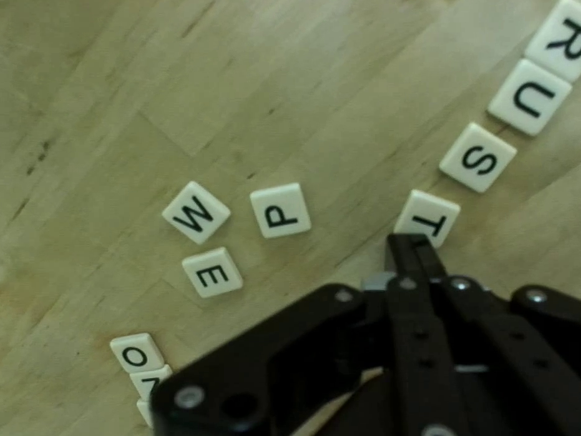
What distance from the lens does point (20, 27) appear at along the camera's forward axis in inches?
6.00

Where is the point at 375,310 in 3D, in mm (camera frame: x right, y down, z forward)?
(23, 25, 123)

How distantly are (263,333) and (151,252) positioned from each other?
0.318 ft

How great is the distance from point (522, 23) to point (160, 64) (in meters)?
0.113

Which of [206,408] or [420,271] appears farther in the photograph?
[420,271]

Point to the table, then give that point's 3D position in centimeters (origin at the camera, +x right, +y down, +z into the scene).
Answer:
(351, 93), at (2.0, -4.1, 14.9)

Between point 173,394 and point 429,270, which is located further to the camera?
point 429,270

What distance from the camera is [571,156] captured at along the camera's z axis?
0.492 ft

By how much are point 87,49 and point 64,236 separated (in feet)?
0.248

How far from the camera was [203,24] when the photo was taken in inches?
5.70

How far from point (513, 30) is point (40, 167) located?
16.8 cm

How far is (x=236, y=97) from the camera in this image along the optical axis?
0.507ft

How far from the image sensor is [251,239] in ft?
0.591

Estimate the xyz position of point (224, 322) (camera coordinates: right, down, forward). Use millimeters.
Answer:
(-28, 45, 201)

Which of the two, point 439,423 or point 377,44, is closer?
point 439,423

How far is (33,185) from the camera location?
0.180 m

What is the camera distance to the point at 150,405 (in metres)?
0.084

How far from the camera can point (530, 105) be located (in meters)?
0.142
